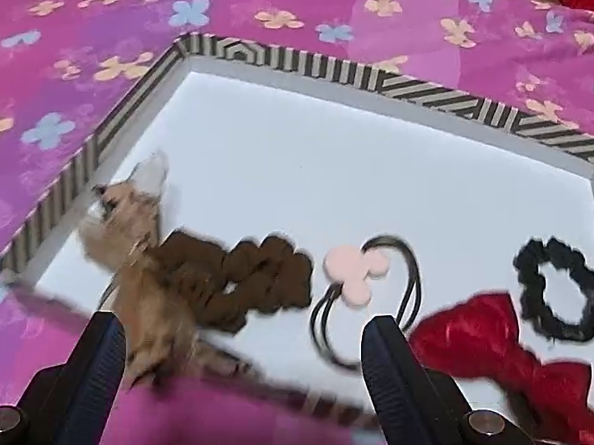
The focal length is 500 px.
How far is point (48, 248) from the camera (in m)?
0.250
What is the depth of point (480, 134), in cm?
32.0
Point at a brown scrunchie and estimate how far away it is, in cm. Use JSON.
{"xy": [240, 276], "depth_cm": 23.5}
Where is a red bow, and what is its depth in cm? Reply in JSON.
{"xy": [504, 356], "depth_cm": 20.0}
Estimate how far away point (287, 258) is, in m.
0.245
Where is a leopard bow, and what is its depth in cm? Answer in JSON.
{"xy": [130, 220], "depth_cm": 23.6}
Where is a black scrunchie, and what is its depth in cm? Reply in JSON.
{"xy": [562, 289], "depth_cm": 24.5}
